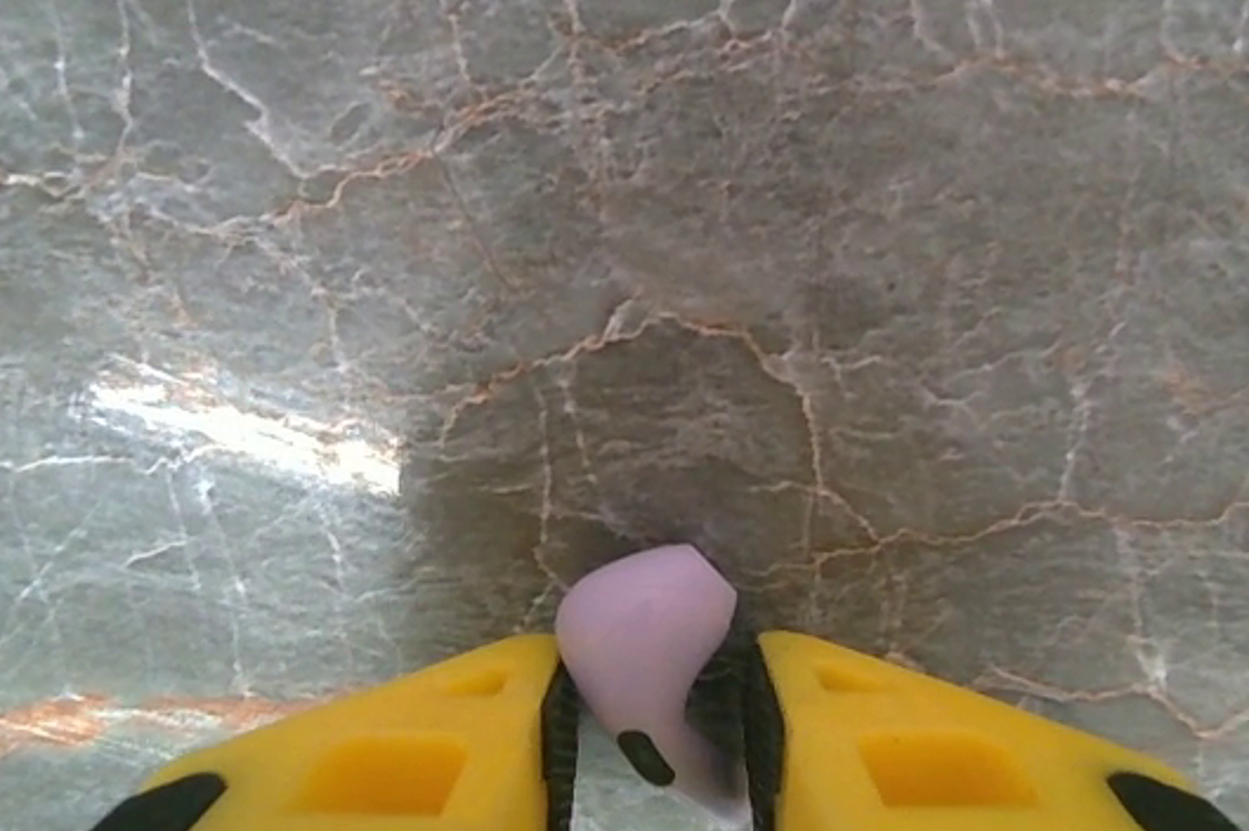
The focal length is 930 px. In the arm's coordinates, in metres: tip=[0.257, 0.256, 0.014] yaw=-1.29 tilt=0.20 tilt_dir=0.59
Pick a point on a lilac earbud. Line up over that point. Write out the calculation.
Lilac earbud: pixel (643, 622)
Spot straight below the gripper: (664, 672)
Gap right in the image ~ -0.001 m
Gap up in the image ~ 0.010 m
Image right, in the arm's axes = (cos(yaw), sin(yaw)) = (cos(-1.29), sin(-1.29)) = (0.277, -0.961)
Image up, in the arm's axes = (-sin(yaw), cos(yaw)) = (0.961, 0.277)
Move = gap right * image right + gap up * image up = -0.001 * (0.277, -0.961) + 0.010 * (0.961, 0.277) = (0.009, 0.004) m
New position = tip + move = (0.257, 0.256) + (0.009, 0.004) = (0.266, 0.260) m
Distance to move = sqrt(0.009**2 + 0.004**2) = 0.010 m
Lined up before moving (within 0.02 m)? 0.010 < 0.02, so yes
